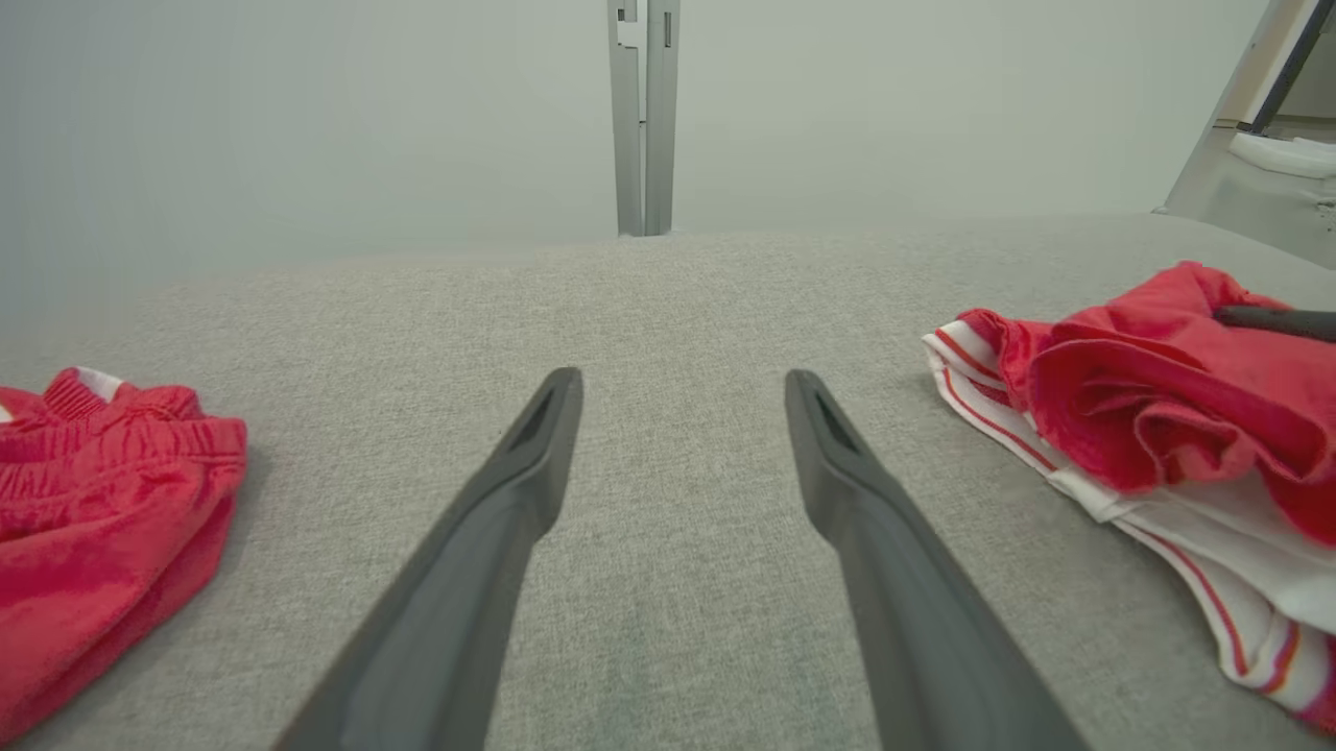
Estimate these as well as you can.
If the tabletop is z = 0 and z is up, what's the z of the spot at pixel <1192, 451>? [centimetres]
4.6 centimeters

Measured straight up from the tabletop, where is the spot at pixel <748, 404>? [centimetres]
0.0 centimeters

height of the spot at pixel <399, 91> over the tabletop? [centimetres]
4.1 centimeters

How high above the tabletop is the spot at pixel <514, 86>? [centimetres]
4.2 centimeters

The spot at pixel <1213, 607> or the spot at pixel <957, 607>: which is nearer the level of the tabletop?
the spot at pixel <1213, 607>

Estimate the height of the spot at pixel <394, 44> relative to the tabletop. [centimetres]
8.7 centimeters

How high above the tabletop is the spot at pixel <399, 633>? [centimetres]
9.8 centimeters

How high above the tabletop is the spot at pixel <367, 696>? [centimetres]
9.9 centimeters

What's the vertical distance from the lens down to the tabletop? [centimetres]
15.6 centimeters

